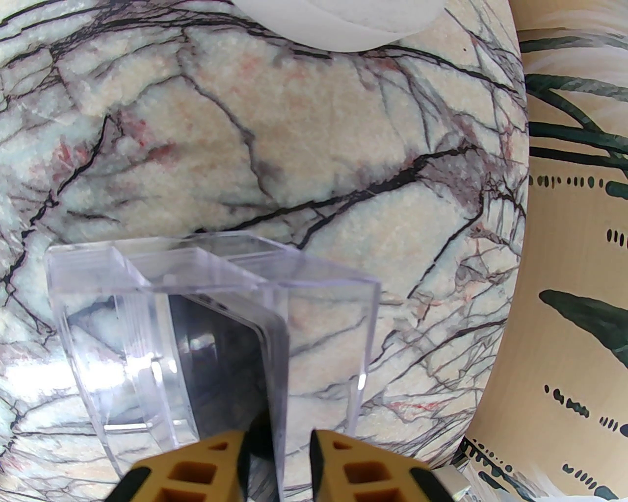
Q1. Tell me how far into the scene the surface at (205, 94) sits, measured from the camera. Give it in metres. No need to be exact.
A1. 0.12 m or so.

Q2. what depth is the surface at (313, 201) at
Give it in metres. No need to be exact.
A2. The camera is 0.15 m from the surface at (313, 201).

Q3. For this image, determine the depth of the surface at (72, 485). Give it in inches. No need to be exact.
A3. The surface at (72, 485) sits about 6 in away.

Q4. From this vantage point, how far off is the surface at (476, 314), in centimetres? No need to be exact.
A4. About 23 cm.

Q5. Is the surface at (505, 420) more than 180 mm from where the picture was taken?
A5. yes

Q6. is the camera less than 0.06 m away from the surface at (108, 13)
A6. no

